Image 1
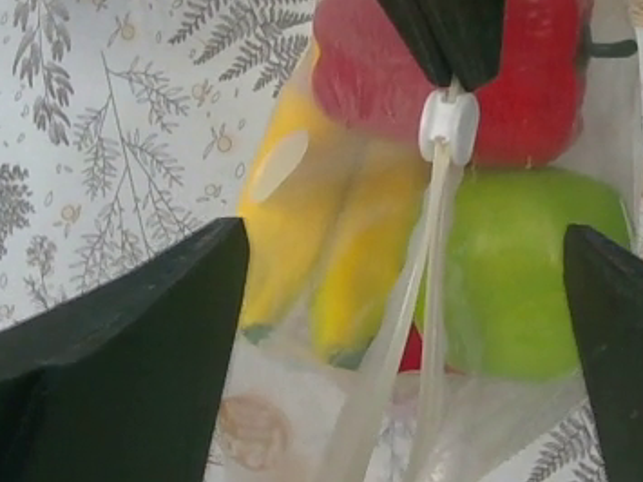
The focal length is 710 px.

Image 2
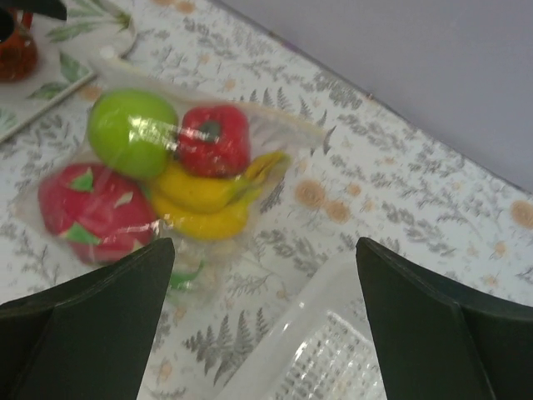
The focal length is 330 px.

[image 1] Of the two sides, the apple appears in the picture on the right.
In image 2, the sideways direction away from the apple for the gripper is right.
